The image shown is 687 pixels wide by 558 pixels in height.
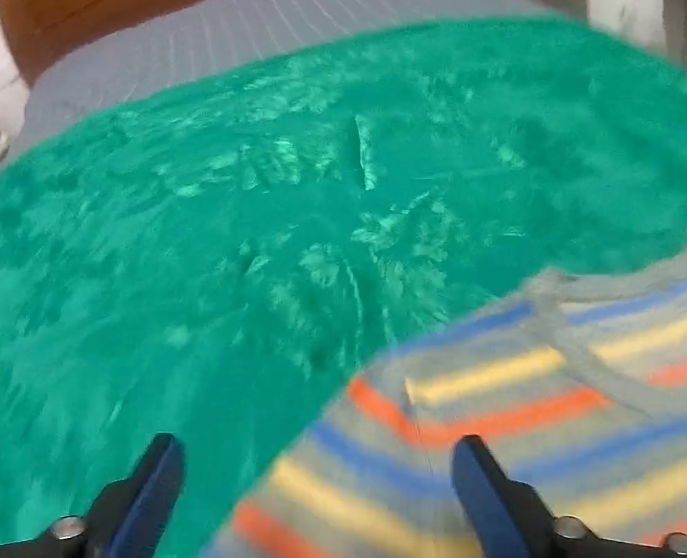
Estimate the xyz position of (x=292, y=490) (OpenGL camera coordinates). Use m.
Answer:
(-0.022, -0.096, -0.176)

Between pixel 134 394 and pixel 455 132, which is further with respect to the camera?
pixel 455 132

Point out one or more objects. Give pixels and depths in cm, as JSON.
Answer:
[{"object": "green bedspread", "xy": [182, 254], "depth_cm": 32.3}, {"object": "small knit sweater", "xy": [563, 436], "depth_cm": 17.4}]

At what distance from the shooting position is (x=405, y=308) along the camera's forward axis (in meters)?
0.246

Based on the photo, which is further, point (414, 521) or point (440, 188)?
point (440, 188)

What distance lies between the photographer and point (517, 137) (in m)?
0.368

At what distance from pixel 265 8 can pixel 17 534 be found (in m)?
1.231

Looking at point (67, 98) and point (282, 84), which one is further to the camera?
point (67, 98)

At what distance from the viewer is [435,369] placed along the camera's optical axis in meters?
0.213

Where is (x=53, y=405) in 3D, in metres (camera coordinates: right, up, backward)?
(-0.201, -0.083, -0.236)

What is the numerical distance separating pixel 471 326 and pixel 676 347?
12.9 centimetres

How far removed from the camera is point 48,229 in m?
0.432

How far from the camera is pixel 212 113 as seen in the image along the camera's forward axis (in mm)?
561

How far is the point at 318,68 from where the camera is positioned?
612 mm

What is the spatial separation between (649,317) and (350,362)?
0.604ft

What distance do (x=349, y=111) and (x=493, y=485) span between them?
44.7cm

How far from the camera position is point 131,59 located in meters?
0.968

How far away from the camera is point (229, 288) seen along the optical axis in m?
0.284
